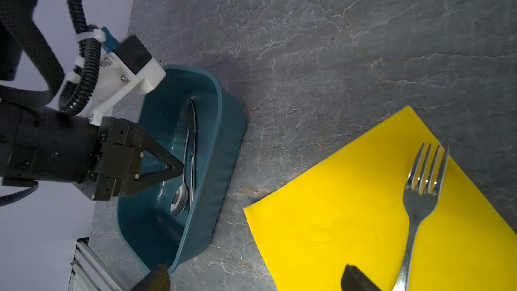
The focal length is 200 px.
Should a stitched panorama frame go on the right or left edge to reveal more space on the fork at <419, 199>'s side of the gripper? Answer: Right.
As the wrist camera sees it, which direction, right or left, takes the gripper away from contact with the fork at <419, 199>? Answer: Left.
